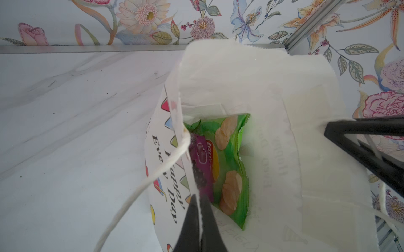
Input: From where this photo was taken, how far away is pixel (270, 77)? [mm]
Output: 165
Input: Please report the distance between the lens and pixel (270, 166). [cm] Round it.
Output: 21
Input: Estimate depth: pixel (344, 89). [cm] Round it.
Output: 55
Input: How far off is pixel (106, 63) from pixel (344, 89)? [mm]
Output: 836
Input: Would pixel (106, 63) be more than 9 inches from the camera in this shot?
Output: yes
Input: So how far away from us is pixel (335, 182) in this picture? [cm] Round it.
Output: 16
